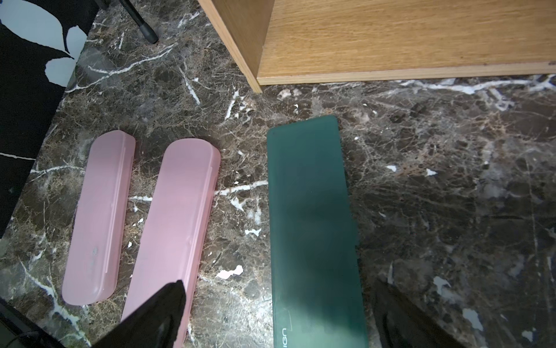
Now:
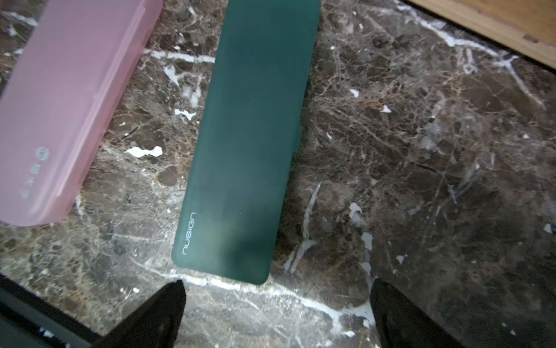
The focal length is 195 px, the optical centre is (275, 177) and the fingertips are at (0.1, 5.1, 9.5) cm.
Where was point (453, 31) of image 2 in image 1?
[466, 81]
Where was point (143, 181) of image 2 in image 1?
[233, 300]
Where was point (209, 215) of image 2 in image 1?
[298, 327]
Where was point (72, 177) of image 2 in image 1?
[185, 311]
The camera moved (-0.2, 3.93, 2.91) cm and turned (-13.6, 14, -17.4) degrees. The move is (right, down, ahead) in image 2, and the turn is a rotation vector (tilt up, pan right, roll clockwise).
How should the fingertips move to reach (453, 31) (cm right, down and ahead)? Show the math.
In image 1: (466, 81)
Lens distortion: small
With the camera's turn undone = (466, 81) rotated by (13.6, -14, 17.4) degrees = (426, 96)
Disparity in y = 96 - 31 = 65 px
Pixels from centre = 96 - 177 = -81 px
Depth = (focal length * move down - pixels from centre * move ahead) / disparity = (195 * 3.93 - (-81) * 2.91) / 65 = (766.35 - (-235.71)) / 65 = 1002.06 / 65 = 15.4 cm
Right of the camera ~ 14.1 cm
Down from the camera ~ -10.8 cm
Offset = (right, down, depth) - fingertips = (14.1, -10.8, 15.4) - (0.1, 5.1, 9.5) = (14.0, -15.9, 5.9) cm
Would the fingertips close on that exact spot? no
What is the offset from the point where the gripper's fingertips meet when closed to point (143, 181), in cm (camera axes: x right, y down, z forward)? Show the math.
In image 1: (233, 300)
Lens distortion: small, but non-square pixels can throw off triangulation
Depth by eye ~ 16.4 cm
Right of the camera = (x - centre x) * depth / focal length = (143 - 275) * 16.4 / 195 = -11.1 cm
Down from the camera = (y - centre y) * depth / focal length = (181 - 177) * 16.4 / 195 = 0.3 cm
Offset = (right, down, depth) - fingertips = (-11.1, 0.3, 16.4) - (0.1, 5.1, 9.5) = (-11.2, -4.8, 6.9) cm
Would the fingertips close on that exact spot? no
